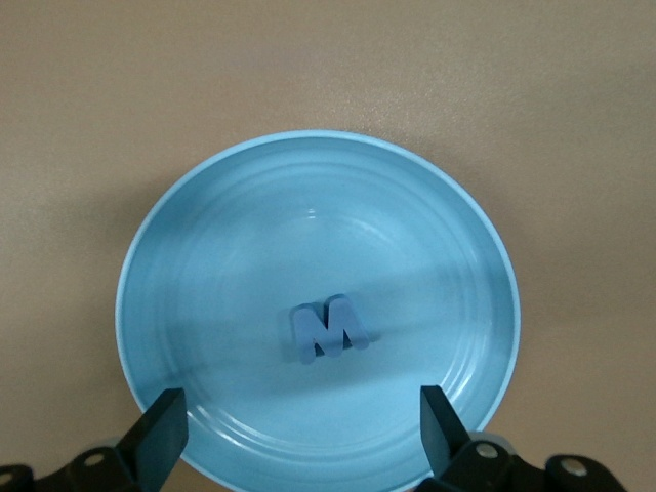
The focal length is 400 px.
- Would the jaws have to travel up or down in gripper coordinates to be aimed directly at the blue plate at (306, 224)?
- Move the gripper up.
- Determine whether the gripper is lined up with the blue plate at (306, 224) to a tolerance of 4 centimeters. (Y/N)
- N
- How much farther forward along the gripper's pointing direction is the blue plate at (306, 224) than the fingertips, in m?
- Roughly 0.046 meters ahead of the tips.
